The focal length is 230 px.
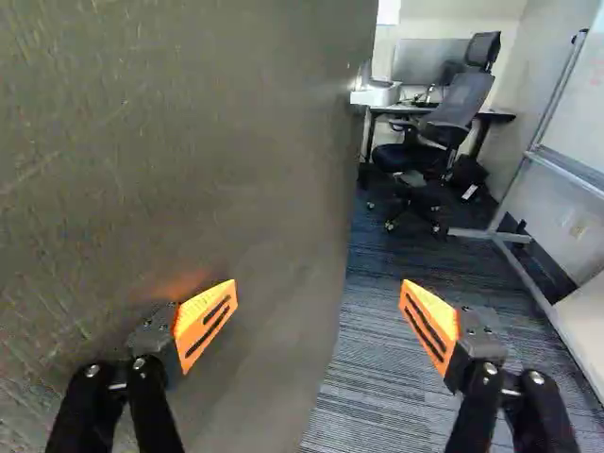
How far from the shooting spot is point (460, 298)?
124.0 centimetres

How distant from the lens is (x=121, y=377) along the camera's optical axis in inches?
3.98

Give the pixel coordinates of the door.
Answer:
(190, 142)

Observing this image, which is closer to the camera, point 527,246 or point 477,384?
point 477,384

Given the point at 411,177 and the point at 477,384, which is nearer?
the point at 477,384

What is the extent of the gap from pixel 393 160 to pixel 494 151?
4.460 feet

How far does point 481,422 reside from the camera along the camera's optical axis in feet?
0.271

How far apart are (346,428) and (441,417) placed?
0.353 meters

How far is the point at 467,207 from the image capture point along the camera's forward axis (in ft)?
6.961

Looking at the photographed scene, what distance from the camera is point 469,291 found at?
1.283m

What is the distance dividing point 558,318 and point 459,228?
0.784 m

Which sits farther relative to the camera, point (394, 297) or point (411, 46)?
point (411, 46)

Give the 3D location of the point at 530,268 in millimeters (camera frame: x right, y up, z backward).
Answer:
(1412, -208, -1407)

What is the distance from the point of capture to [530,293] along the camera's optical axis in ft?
3.883

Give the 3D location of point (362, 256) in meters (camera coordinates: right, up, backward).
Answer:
(0.361, -0.138, -1.532)

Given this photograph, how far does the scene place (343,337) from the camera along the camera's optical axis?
41.88 inches

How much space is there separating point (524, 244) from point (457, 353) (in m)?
2.082

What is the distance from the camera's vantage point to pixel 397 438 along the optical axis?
2.507 feet
